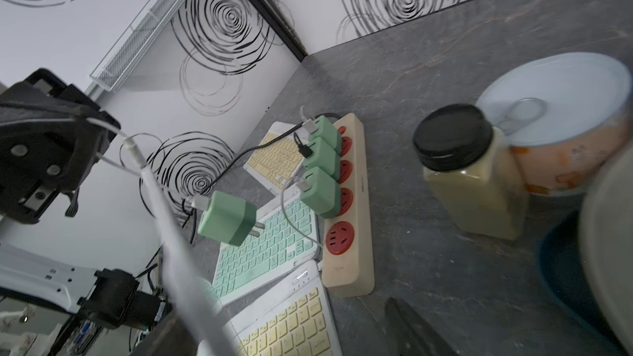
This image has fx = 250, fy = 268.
Ignoring left-right and up-down, how far ahead of the fingers along the approach axis is the beige power strip at [351, 268]? ~11.6 centimeters
L/R offset to the beige power strip at [351, 268] from the tips? 5.7 centimeters to the right
